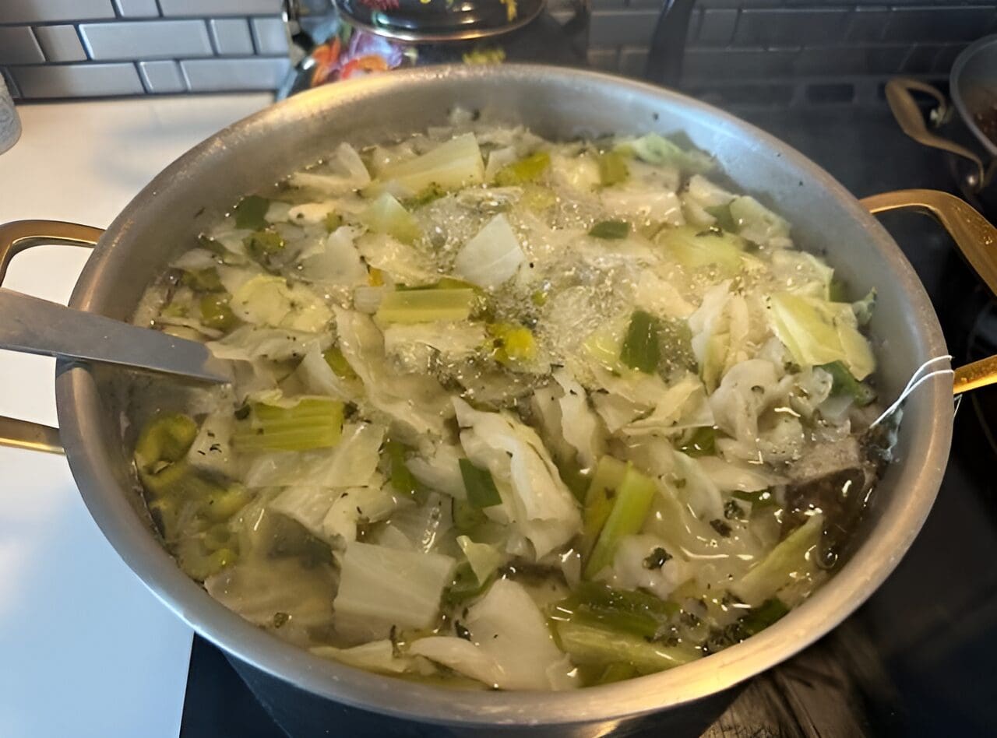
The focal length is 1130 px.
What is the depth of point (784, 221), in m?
0.522
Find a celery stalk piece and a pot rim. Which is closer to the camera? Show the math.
Celery stalk piece: at (619, 648), depth ~ 39.7 cm
Pot rim: at (498, 703), depth ~ 34.1 cm
Comparison: 34.1 < 39.7
Answer: pot rim
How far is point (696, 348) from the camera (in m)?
0.480
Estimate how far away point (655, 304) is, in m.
0.495
